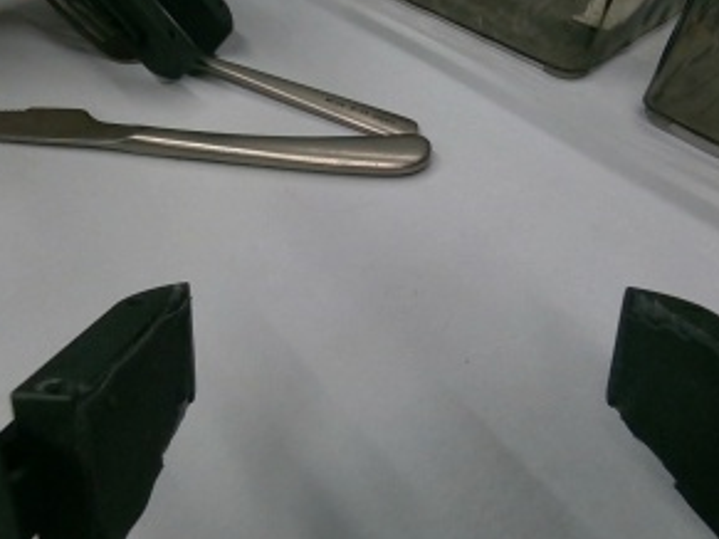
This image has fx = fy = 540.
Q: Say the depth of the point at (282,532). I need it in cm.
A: approx. 11 centimeters
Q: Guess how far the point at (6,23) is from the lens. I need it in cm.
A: approx. 27 centimeters
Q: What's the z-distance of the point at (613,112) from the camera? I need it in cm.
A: approx. 20 centimeters
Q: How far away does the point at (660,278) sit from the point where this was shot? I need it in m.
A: approx. 0.15 meters
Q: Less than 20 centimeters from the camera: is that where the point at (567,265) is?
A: yes
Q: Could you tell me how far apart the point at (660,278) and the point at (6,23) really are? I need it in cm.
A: approx. 32 centimeters
